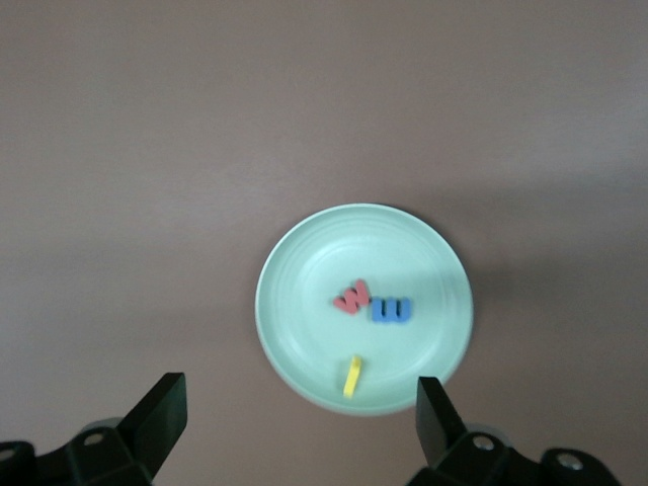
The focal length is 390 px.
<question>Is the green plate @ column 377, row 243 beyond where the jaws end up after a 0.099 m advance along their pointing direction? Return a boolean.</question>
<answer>true</answer>
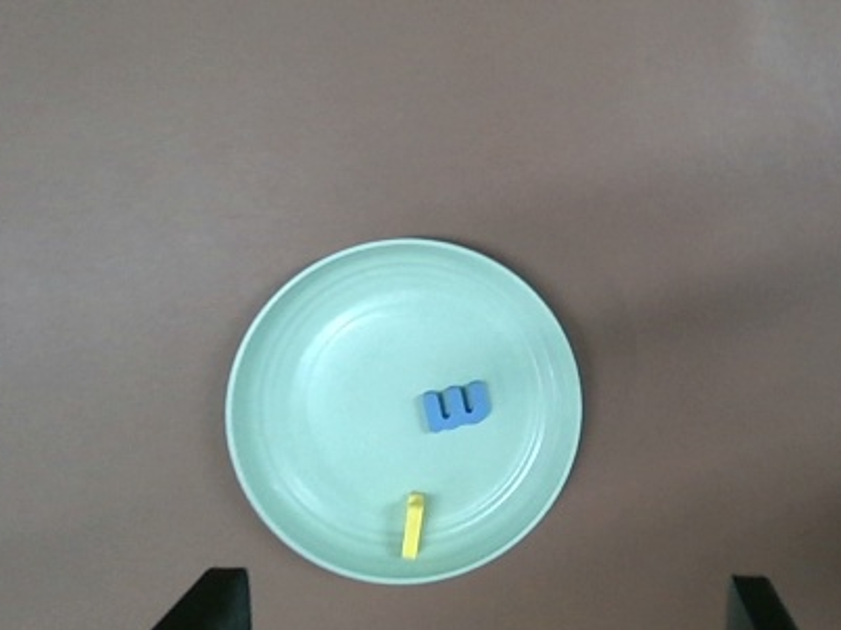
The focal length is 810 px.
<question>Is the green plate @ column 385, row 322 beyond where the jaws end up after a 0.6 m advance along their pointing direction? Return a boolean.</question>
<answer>false</answer>
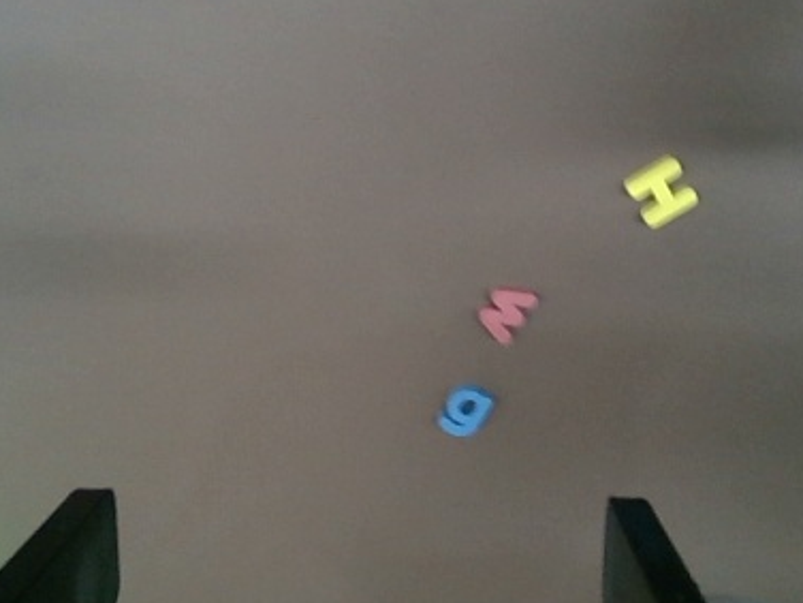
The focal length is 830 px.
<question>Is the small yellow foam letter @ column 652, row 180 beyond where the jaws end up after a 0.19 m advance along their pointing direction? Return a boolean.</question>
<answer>true</answer>
